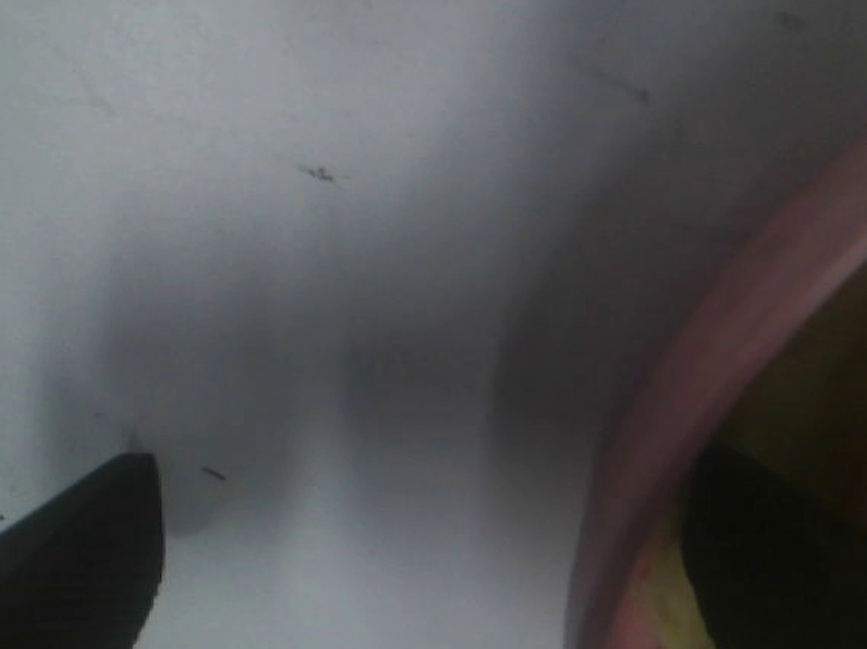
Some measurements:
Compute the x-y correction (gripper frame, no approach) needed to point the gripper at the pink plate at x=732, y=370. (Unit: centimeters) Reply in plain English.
Go 4.5 centimeters to the right and 2.3 centimeters up.
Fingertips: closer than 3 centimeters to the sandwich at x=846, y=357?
No
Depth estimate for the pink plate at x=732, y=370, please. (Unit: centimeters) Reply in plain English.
Somewhere near 11.4 centimeters.
